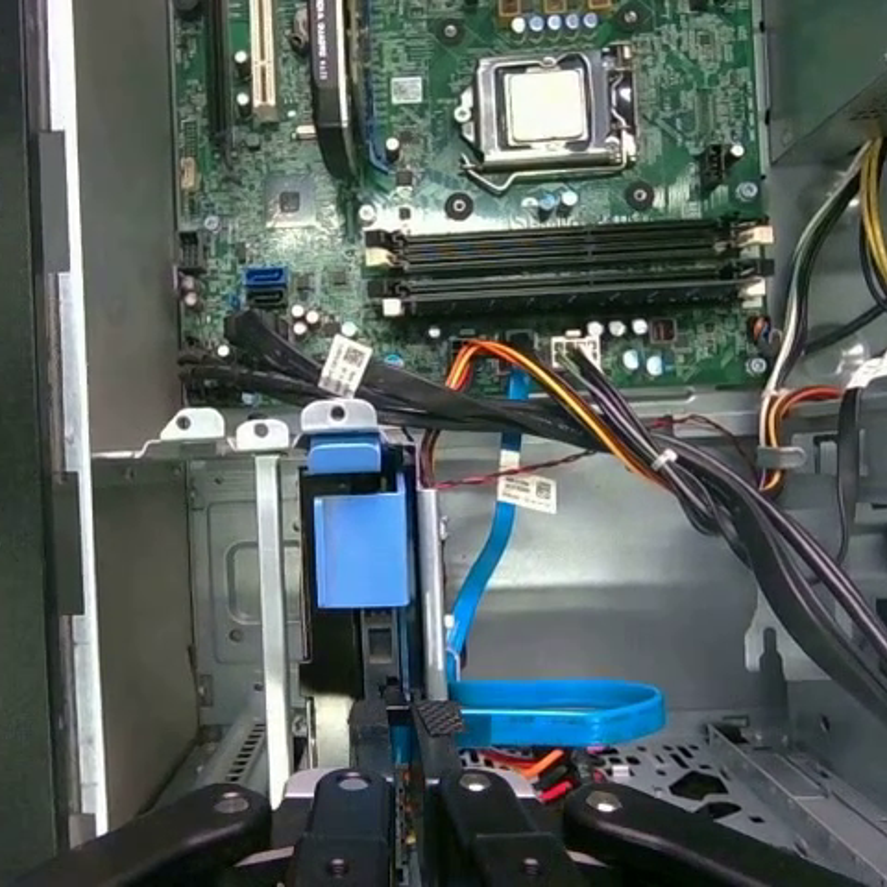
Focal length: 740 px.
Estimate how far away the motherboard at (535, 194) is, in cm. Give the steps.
Physical span ≈ 24.7 cm
Endpoints: (178, 194), (762, 194)
Span in pixels = 762 − 178 = 584 px
Distance from the camera = focal length × physical span / span in pixels = 740 × 24.7 / 584 = 31.3 cm
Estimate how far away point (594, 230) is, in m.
0.30
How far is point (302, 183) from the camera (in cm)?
31.5
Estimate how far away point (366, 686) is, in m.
0.18
